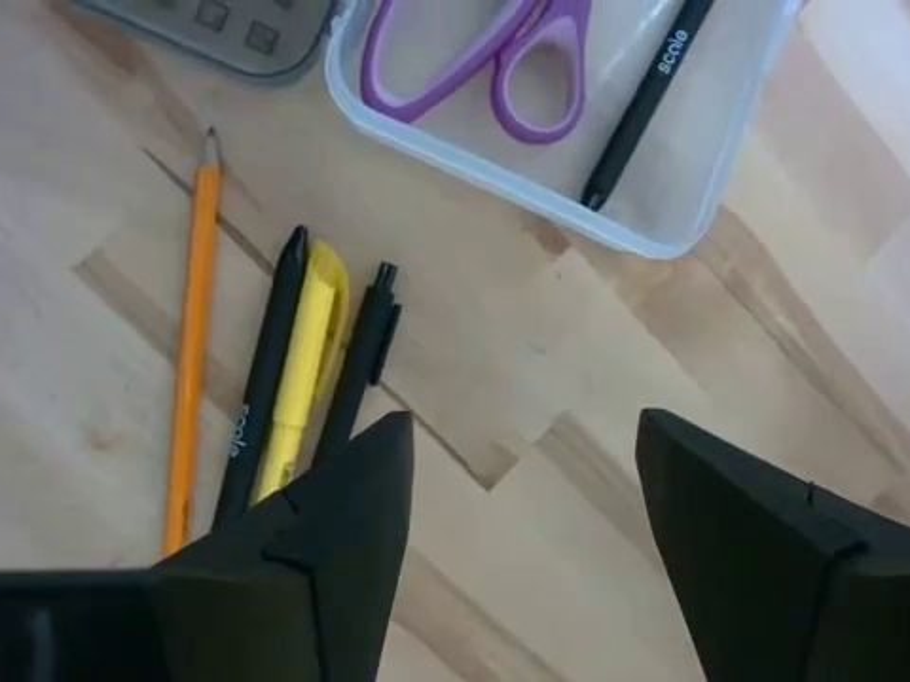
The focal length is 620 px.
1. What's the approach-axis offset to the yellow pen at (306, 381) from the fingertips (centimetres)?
9.5 cm.
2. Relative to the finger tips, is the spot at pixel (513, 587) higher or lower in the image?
Lower.
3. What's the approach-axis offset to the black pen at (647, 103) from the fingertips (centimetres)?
14.8 cm.
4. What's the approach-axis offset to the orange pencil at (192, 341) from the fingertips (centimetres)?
9.7 cm.
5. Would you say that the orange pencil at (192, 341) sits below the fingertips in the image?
No.
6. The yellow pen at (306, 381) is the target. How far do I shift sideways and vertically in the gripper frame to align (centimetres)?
7.1 cm left and 3.0 cm down.
